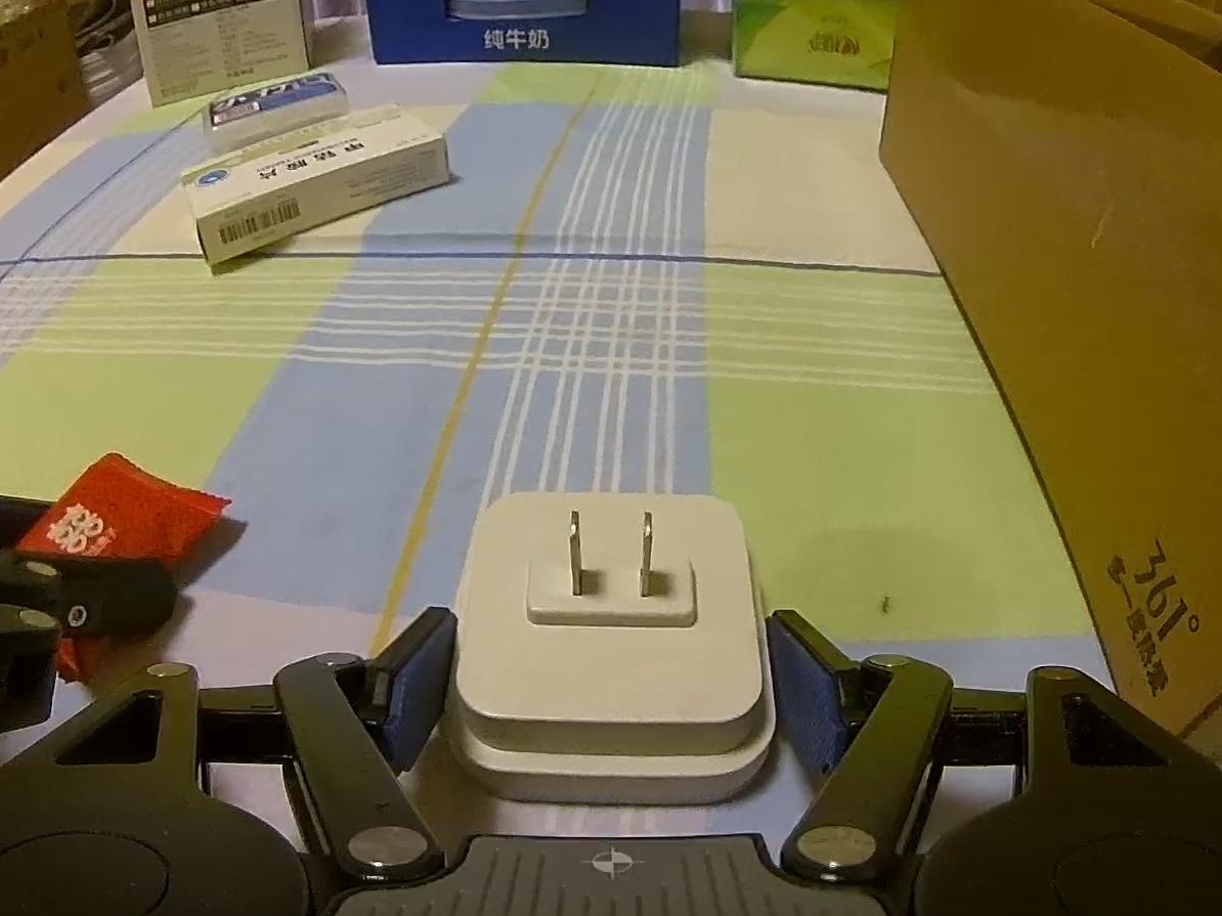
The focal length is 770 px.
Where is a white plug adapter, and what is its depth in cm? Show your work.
Position in the image: (610, 660)
Edge pixels: (458, 643), (766, 652)
Apparent span = √((766 - 458)² + (652 - 643)²) = 308 px
True span ≈ 5.1 cm
Depth = focal length × true span / apparent span = 770 × 5.1 / 308 = 12.7 cm
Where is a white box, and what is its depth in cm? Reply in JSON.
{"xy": [314, 175], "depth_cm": 30.2}
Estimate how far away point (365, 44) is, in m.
0.543
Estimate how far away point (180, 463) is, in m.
0.210
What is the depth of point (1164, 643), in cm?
13.2
